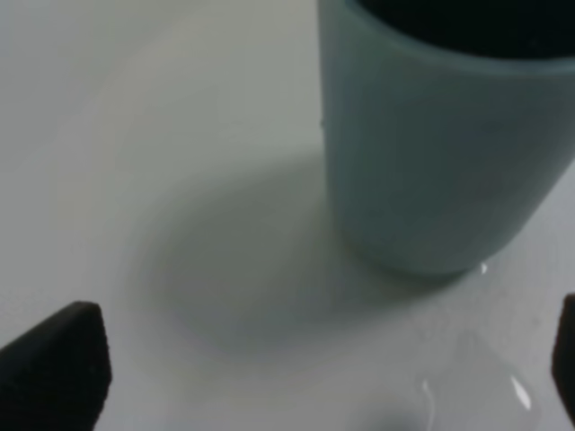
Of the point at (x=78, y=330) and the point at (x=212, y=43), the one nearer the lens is the point at (x=78, y=330).
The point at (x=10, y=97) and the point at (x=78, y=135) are four centimetres apart.
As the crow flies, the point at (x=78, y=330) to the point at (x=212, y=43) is eighteen centimetres.
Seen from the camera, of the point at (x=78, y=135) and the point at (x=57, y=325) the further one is the point at (x=78, y=135).
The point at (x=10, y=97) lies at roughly twenty-five centimetres from the camera.
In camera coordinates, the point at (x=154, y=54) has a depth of twenty-six centimetres.
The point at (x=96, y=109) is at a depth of twenty-four centimetres.
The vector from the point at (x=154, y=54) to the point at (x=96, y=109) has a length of four centimetres.
